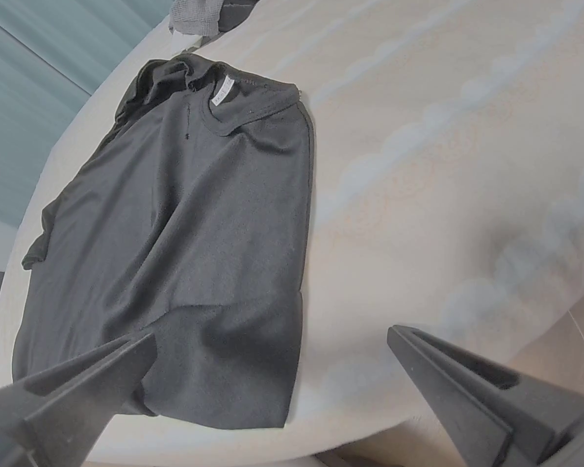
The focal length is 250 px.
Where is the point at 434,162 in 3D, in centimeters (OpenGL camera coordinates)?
(6.8, 3.2, -11.1)

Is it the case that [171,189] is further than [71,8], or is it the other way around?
[71,8]

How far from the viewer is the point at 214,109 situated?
218 millimetres

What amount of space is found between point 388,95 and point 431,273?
0.105 metres

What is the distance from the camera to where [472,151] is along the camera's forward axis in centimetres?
10.3

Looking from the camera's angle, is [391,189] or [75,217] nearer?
[391,189]

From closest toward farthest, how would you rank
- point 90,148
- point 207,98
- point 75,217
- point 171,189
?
point 171,189
point 207,98
point 75,217
point 90,148

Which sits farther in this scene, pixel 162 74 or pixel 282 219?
pixel 162 74

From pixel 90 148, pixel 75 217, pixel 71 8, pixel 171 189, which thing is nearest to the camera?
pixel 171 189

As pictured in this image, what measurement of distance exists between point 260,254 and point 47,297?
1.238 ft

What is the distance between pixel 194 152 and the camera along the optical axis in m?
0.209

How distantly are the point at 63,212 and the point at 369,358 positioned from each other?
52.7 cm

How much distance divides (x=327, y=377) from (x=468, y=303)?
2.56 inches

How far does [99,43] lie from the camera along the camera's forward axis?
95.7cm

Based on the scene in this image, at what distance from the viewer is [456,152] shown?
0.350 ft

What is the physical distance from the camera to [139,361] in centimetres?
7.7

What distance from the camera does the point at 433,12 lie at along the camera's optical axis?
0.141 metres

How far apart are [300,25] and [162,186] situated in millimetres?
217

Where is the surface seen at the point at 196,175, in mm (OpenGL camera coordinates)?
(-77, 47, -193)

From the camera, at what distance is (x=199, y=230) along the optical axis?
16.3cm

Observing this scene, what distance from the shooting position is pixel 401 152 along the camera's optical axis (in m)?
0.120

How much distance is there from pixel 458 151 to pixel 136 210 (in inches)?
10.02

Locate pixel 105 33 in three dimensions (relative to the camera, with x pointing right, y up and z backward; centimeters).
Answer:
(-103.7, 111.8, -92.6)
